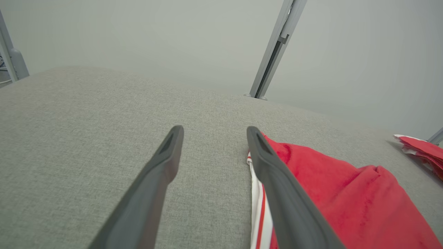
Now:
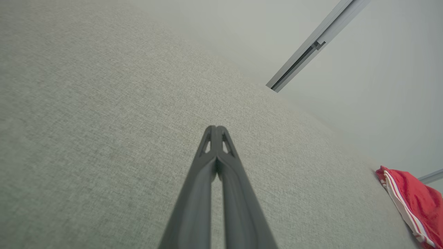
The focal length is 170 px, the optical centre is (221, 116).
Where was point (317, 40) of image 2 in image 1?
[280, 36]
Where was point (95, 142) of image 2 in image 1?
[61, 218]
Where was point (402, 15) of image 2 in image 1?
out of view
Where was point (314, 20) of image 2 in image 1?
[270, 19]
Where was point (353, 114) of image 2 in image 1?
[347, 89]
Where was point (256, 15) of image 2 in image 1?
[215, 34]
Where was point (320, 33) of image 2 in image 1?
[280, 28]
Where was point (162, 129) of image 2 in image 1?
[128, 182]
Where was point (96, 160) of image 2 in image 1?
[63, 237]
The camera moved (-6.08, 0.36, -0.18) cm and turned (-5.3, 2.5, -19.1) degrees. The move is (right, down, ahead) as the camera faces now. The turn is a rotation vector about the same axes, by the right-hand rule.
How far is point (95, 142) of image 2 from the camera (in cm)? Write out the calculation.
Match in image 1: (61, 218)
Lens distortion: too large to triangulate
Estimated depth ≈ 14.2 cm
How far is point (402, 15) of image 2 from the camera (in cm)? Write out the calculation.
Match in image 1: out of view, so can't triangulate
Estimated depth ≈ 51.8 cm
